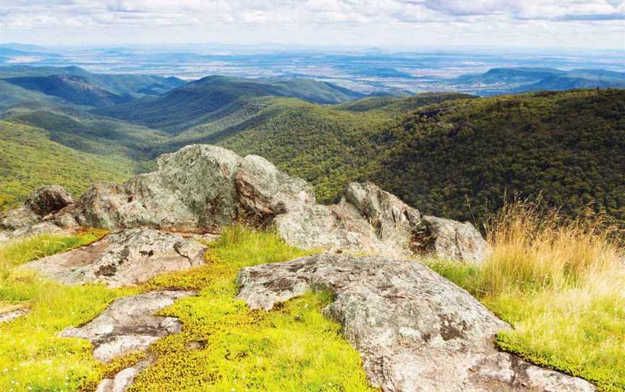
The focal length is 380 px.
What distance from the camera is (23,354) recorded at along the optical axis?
6281mm

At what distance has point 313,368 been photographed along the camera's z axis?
231 inches

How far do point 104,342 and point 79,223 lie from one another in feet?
41.2

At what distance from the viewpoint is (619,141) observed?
79500 millimetres

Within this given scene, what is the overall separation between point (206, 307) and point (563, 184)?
262ft

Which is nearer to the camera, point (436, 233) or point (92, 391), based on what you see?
point (92, 391)

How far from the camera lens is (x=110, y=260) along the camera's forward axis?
35.7ft

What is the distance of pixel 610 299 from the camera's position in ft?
25.4

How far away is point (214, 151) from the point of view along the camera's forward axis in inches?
738

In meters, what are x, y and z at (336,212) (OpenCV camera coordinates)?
(1.22, 0.84, 19.83)

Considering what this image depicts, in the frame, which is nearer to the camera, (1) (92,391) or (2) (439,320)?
(1) (92,391)

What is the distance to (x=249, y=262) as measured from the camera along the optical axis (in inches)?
448

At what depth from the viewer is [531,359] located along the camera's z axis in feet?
20.6

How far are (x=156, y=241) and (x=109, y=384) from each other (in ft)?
21.5

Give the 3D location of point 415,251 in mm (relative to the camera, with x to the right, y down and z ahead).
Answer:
(5168, 2774, 19172)

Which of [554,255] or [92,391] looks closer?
[92,391]

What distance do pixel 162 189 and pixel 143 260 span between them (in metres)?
7.67

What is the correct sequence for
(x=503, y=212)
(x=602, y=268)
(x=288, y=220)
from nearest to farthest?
(x=602, y=268), (x=503, y=212), (x=288, y=220)

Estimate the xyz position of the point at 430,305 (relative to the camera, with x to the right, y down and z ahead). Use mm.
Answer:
(2320, 2149, 7500)

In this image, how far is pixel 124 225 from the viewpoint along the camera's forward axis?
55.2 feet

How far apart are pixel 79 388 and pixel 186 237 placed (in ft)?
29.5

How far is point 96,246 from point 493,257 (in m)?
12.8

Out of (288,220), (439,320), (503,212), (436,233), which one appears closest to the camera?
(439,320)
